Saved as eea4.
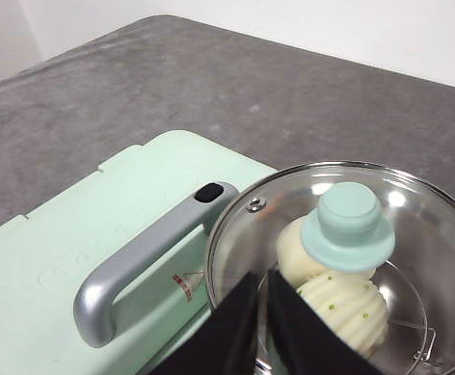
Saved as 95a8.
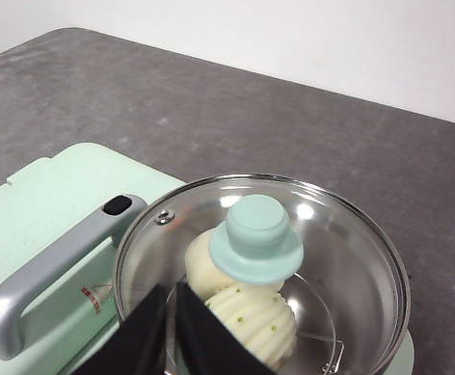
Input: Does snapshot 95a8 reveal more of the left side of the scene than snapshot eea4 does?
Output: No
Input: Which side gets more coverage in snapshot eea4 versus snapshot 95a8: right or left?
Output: Left
